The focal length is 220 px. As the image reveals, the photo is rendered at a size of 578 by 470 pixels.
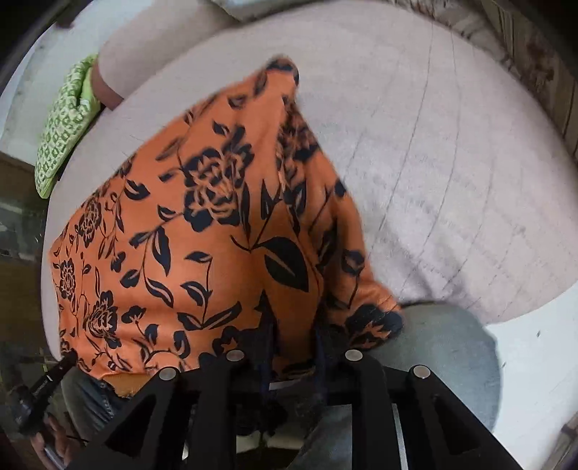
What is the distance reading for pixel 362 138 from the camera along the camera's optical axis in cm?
13.7

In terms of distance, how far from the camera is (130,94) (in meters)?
0.379

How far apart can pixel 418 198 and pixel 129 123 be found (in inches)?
18.90

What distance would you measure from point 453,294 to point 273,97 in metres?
0.169

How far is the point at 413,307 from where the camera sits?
116 mm

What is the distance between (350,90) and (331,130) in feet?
0.170

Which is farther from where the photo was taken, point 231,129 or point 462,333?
point 231,129

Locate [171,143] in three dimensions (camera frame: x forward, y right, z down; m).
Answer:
(0.144, -0.095, -0.090)

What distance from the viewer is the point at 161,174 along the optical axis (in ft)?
0.470

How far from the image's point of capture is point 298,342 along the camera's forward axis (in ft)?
0.355

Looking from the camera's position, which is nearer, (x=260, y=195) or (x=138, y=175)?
(x=260, y=195)

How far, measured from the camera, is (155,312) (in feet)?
0.463

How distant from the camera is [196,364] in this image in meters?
0.132

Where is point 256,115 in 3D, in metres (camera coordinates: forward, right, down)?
(0.125, -0.023, -0.092)

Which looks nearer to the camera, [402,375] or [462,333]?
[402,375]

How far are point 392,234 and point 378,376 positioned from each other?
8.4 centimetres

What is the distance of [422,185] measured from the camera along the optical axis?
0.118 m
